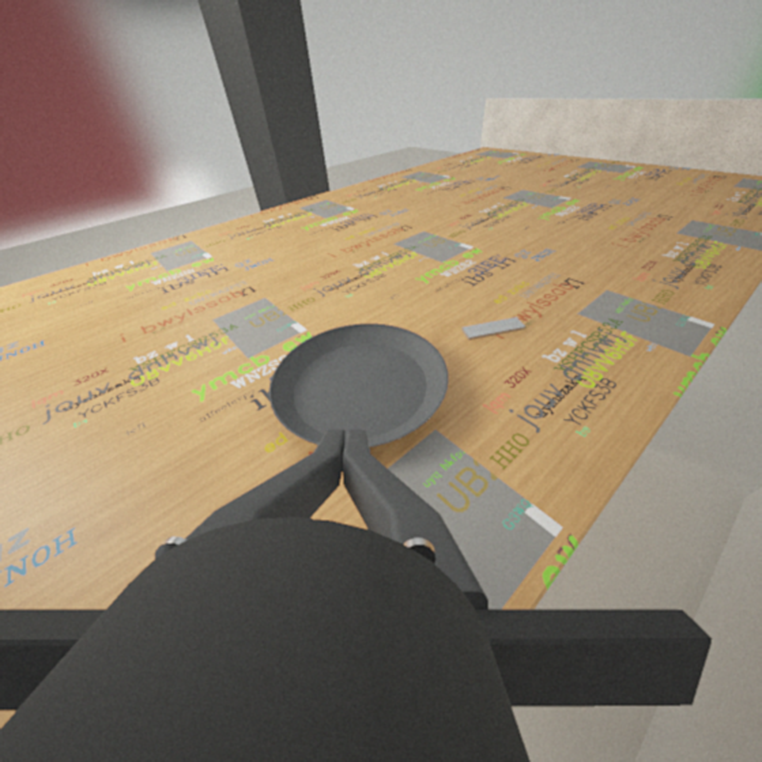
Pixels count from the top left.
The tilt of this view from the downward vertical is 46 deg.
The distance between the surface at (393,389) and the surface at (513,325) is 15.6 centimetres.
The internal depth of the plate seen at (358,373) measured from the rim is 1.3 centimetres.
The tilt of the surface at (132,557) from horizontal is 0 deg.
